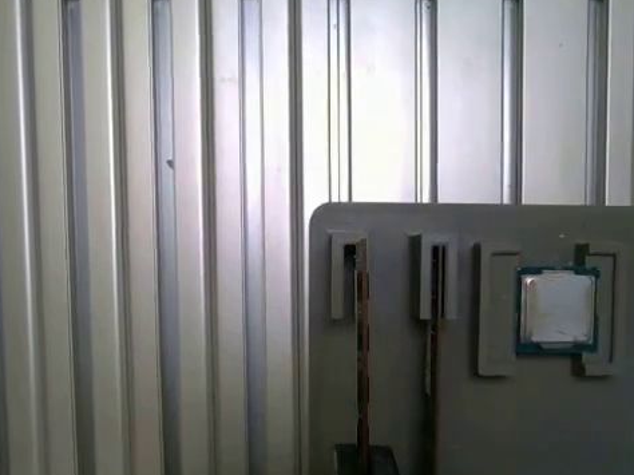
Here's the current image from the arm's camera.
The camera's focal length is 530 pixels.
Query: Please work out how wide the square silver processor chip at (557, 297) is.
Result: 0.032m
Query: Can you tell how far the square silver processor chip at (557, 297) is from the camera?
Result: 0.224m
